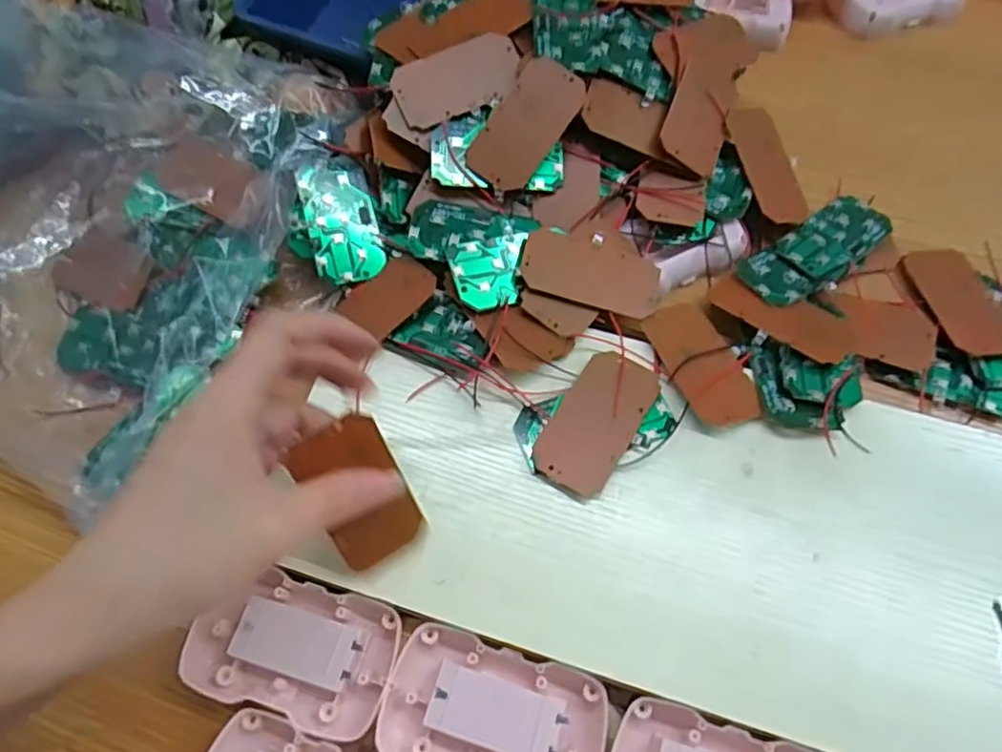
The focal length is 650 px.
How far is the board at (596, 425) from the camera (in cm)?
31.5
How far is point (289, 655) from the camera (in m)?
0.276
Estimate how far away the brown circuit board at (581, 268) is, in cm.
34.8
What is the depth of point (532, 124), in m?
0.360
